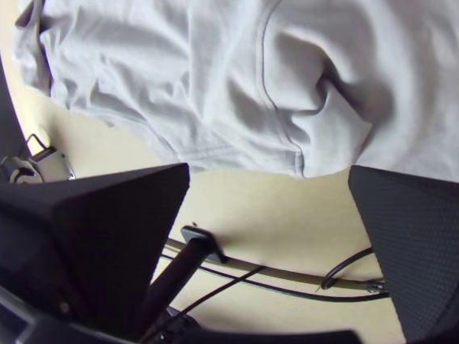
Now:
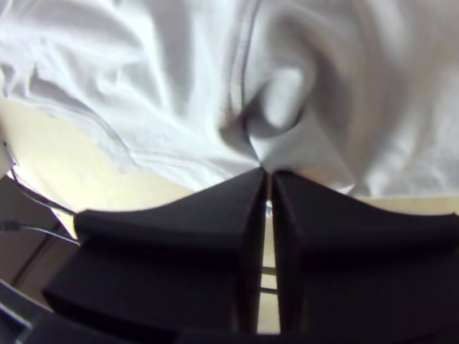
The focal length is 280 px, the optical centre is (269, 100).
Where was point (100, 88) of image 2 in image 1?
[151, 99]
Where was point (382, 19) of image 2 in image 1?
[376, 18]
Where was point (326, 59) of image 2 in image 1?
[332, 56]
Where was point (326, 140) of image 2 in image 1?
[338, 129]
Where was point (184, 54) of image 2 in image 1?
[220, 62]
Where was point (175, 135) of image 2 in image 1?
[215, 134]
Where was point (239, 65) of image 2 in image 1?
[261, 66]
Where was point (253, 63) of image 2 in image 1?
[272, 64]
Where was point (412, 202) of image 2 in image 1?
hidden
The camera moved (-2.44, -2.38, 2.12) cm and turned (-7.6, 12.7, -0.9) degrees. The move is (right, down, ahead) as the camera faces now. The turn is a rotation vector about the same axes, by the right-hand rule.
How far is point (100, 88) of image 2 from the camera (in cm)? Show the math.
Match in image 1: (151, 99)
Lens distortion: too large to triangulate
Depth by eye: about 16.0 cm
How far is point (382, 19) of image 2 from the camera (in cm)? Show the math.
Match in image 1: (376, 18)
Lens distortion: too large to triangulate
Depth by eye: about 11.5 cm
